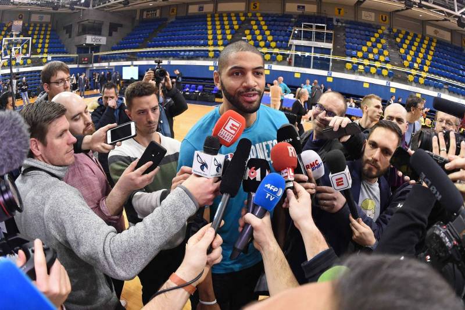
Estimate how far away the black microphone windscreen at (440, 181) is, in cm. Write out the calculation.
Edge pixels: (414, 151), (460, 210)
Real size ≈ 22.3 cm
Size in pixels = √((460 - 414)² + (210 - 151)²) = 75 px
Focal length ≈ 310 px
Depth = focal length × real size / size in pixels = 310 × 22.3 / 75 = 92.2 cm
